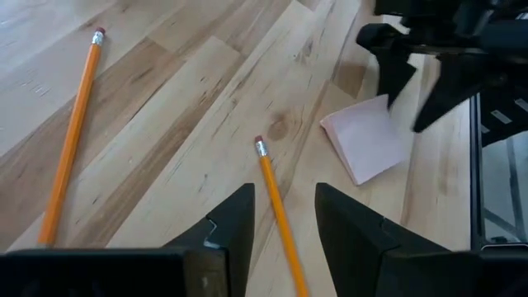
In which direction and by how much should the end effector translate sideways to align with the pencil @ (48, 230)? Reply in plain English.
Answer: It's 0.147 m left.
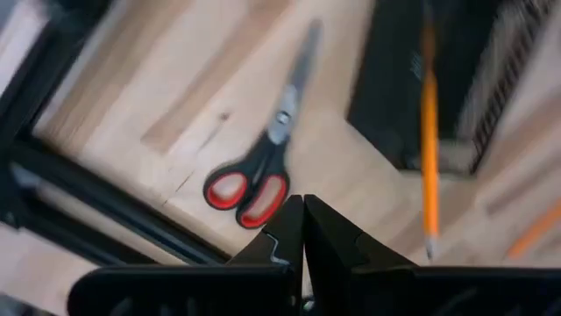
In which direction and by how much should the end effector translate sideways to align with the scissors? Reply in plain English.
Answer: It's 0.034 m left.
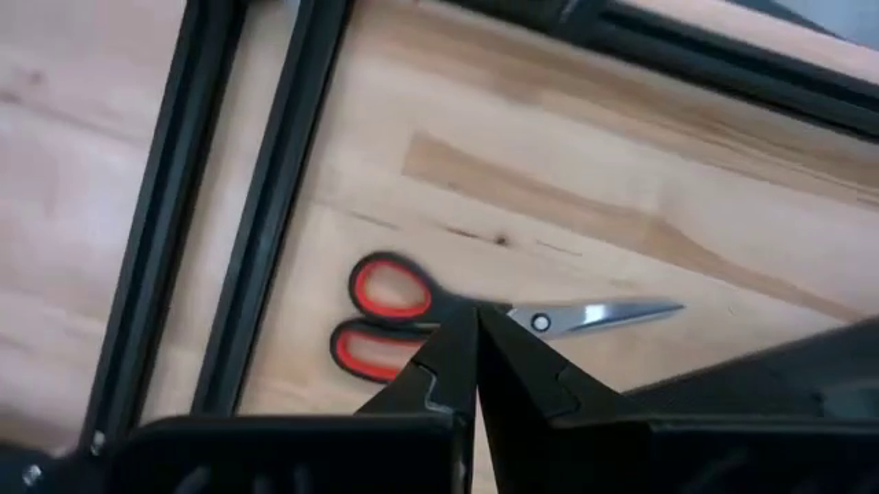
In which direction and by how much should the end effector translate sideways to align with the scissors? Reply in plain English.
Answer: It's 0.037 m left.
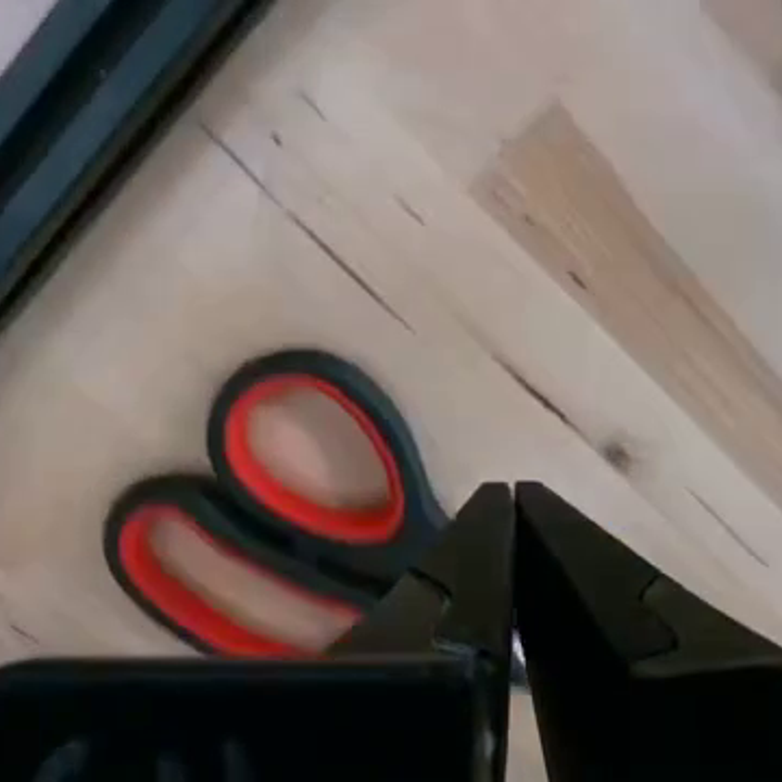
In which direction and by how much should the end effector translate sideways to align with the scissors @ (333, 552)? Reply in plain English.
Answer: It's 0.038 m left.
